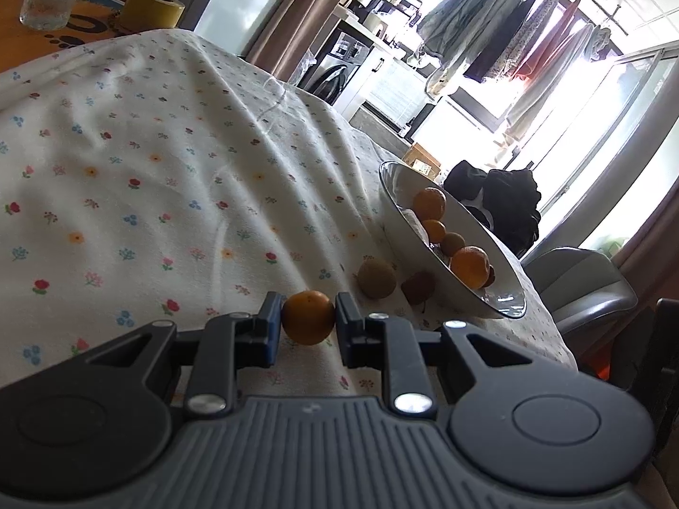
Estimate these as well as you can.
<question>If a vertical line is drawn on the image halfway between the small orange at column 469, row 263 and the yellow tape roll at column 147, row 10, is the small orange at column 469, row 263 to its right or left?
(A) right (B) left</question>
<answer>(A) right</answer>
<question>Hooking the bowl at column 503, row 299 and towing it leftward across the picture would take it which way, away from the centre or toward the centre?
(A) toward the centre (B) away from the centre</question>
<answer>(A) toward the centre</answer>
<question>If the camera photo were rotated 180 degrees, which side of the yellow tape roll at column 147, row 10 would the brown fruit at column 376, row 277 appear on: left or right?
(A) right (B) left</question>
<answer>(B) left</answer>
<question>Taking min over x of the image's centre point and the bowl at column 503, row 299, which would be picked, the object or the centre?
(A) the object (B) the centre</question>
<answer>(B) the centre</answer>
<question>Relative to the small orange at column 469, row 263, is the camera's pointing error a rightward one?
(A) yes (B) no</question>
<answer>(B) no</answer>
